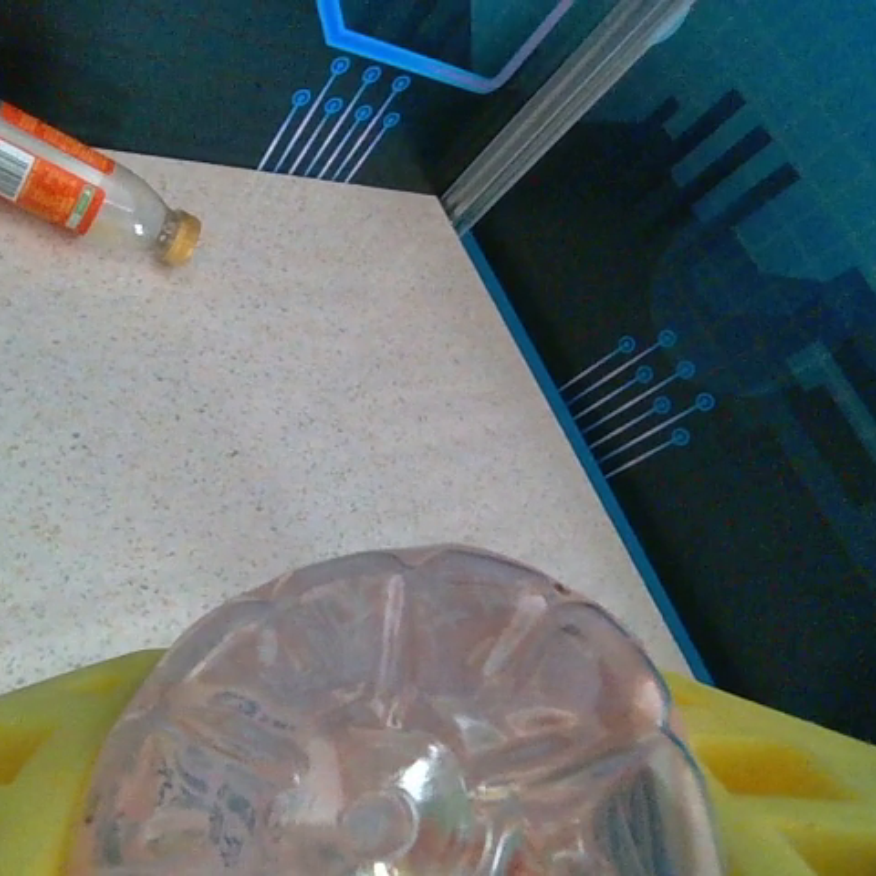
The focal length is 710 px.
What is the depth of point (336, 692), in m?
0.068
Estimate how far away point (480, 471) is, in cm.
65.3
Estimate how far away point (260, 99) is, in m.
0.601
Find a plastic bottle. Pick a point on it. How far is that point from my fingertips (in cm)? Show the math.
Where the fingertips would meet: at (378, 698), depth ≈ 9.3 cm
Plastic bottle: at (26, 163), depth ≈ 45.7 cm
Forward = object depth - fingertip depth = 45.7 - 9.3 = 36.4 cm
Right of the fingertips ≈ -22.3 cm
Down from the fingertips ≈ -21.2 cm
Total distance = sqrt(forward^2 + right^2 + down^2) = sqrt(36.4^2 + (-22.3)^2 + (-21.2)^2) = 47.7 cm
